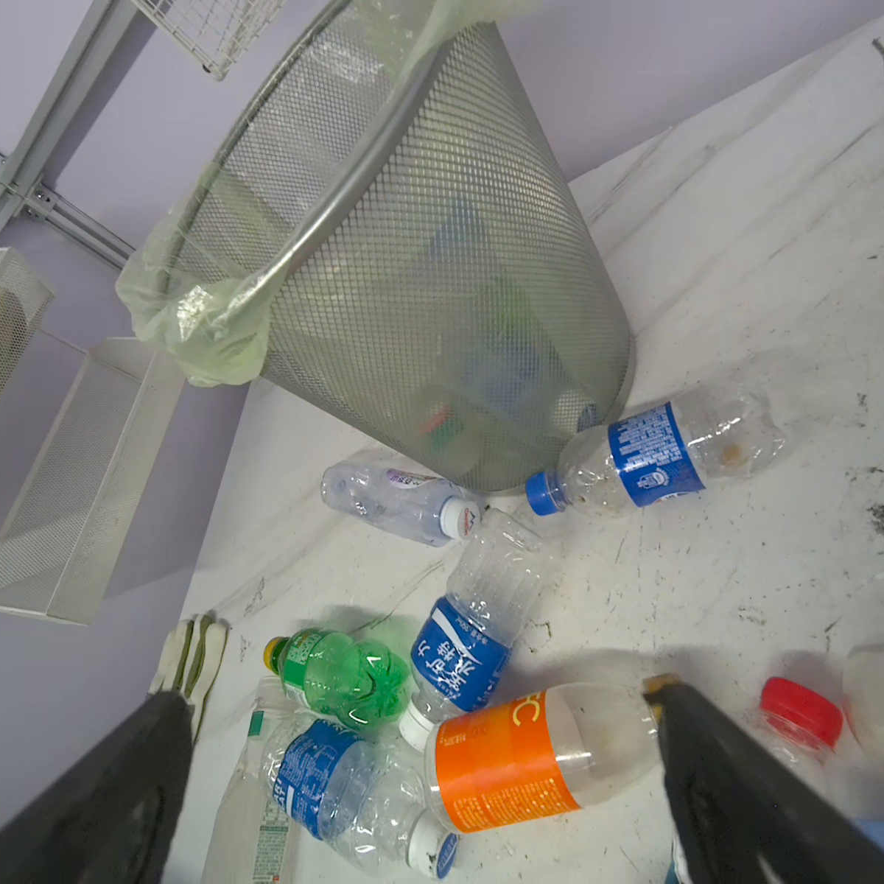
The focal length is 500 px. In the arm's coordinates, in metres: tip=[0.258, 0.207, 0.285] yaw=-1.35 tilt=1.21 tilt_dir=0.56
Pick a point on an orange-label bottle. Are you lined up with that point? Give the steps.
Orange-label bottle: pixel (496, 762)
Going straight down, the gripper lands at: (748, 766)
Gap right in the image ≈ -0.116 m
Gap up in the image ≈ 0.004 m
Image right, in the arm's axes = (cos(yaw), sin(yaw)) = (cos(-1.35), sin(-1.35)) = (0.219, -0.976)
Image up, in the arm's axes = (-sin(yaw), cos(yaw)) = (0.976, 0.219)
Move = gap right × image right + gap up × image up = -0.116 × (0.219, -0.976) + 0.004 × (0.976, 0.219) = (-0.022, 0.114) m
New position = tip + move = (0.258, 0.207) + (-0.022, 0.114) = (0.236, 0.321) m
Distance to move = √((-0.022)² + 0.114²) = 0.116 m
Lined up (within 0.02 m)? 0.116 ≥ 0.02, so no
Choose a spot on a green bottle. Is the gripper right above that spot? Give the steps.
Green bottle: pixel (348, 679)
Going straight down, the gripper lands at: (748, 766)
Gap right in the image ≈ -0.244 m
Gap up in the image ≈ 0.062 m
Image right, in the arm's axes = (cos(yaw), sin(yaw)) = (cos(-1.35), sin(-1.35)) = (0.219, -0.976)
Image up, in the arm's axes = (-sin(yaw), cos(yaw)) = (0.976, 0.219)
Move = gap right × image right + gap up × image up = -0.244 × (0.219, -0.976) + 0.062 × (0.976, 0.219) = (0.007, 0.252) m
New position = tip + move = (0.258, 0.207) + (0.007, 0.252) = (0.265, 0.459) m
Distance to move = √(0.007² + 0.252²) = 0.252 m
Lined up (within 0.02 m)? 0.252 ≥ 0.02, so no
